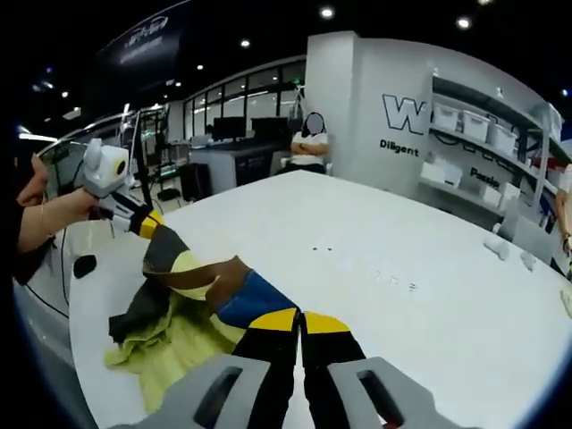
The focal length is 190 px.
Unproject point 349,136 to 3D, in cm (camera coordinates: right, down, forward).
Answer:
(67.5, -112.0, 216.0)

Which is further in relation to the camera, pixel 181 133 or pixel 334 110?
pixel 181 133

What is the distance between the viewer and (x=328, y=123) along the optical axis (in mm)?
2138

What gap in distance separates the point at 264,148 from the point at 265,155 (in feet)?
0.315

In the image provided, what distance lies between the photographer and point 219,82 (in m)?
3.646

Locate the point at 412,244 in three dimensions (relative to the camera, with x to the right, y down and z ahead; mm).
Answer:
(319, 57, 446)

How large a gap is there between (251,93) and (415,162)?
3.597 metres

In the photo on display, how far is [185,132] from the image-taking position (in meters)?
5.078

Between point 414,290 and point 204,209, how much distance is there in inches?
24.73

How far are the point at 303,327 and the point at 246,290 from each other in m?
0.060

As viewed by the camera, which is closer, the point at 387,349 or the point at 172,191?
the point at 387,349

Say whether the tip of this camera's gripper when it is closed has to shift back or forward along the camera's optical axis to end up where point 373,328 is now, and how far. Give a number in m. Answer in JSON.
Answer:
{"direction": "forward", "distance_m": 0.113}

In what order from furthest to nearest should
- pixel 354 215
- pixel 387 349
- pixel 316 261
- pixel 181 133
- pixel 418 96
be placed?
pixel 181 133, pixel 418 96, pixel 354 215, pixel 316 261, pixel 387 349

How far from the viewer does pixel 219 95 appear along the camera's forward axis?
3943mm

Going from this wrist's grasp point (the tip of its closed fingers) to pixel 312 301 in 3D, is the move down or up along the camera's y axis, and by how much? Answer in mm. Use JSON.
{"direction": "down", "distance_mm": 73}

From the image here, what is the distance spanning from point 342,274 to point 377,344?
0.157 metres

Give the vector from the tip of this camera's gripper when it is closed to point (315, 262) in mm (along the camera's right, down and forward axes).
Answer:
(29, 24, 252)

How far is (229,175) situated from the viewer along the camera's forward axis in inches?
81.24

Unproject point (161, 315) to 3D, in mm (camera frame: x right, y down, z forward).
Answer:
(-206, 141, 208)

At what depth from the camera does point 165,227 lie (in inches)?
9.25

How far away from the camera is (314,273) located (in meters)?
0.349

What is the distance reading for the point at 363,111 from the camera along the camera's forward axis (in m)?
2.064

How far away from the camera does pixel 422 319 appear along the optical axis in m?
0.242

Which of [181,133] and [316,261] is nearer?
[316,261]

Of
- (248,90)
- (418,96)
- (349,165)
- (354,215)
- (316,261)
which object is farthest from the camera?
(248,90)

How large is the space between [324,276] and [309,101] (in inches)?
98.28

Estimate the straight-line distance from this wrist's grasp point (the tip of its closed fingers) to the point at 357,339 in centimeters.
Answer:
16.9
